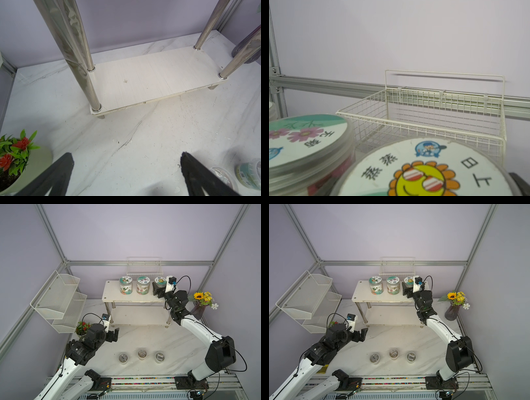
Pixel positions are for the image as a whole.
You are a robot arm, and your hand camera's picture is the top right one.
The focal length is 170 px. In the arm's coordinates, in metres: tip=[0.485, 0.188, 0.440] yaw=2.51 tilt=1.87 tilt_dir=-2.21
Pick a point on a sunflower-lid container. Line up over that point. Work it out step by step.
Sunflower-lid container: at (424, 191)
Going straight down, the gripper lands at: (423, 183)
Error right in the image ≈ 0.001 m
Error up in the image ≈ -0.024 m
Image right, in the arm's axes = (cos(yaw), sin(yaw)) = (cos(2.51), sin(2.51)) = (-0.807, 0.590)
Image up, in the arm's axes = (-sin(yaw), cos(yaw)) = (-0.590, -0.807)
Move = error right · image right + error up · image up = 0.001 · (-0.807, 0.590) + (-0.024) · (-0.590, -0.807) = (0.013, 0.020) m
Target = tip + move = (0.485, 0.188) + (0.013, 0.020) = (0.498, 0.208) m
Length of the move = √(0.013² + 0.020²) = 0.024 m
Lined up before moving (within 0.02 m)? 0.024 ≥ 0.02, so no
